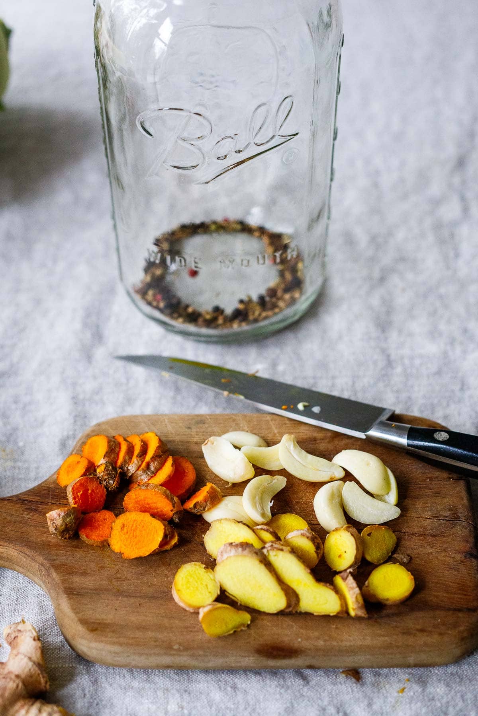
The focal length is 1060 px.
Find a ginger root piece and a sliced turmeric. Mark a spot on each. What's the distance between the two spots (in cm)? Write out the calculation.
Ginger root piece: at (252, 579), depth ≈ 45.7 cm
Sliced turmeric: at (153, 502), depth ≈ 49.3 cm
Difference in the image plane ≈ 5.4 cm
Depth difference = 49.3 - 45.7 = 3.6 cm
Distance = √(difference in the image plane² + depth difference²) = √(5.4² + 3.6²) = 6.5 cm
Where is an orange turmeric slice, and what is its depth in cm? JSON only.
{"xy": [136, 534], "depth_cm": 48.2}
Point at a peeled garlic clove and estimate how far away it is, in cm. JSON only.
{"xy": [306, 462], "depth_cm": 51.6}
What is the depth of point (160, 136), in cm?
56.8
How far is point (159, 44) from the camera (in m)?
0.54
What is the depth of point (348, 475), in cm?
52.3
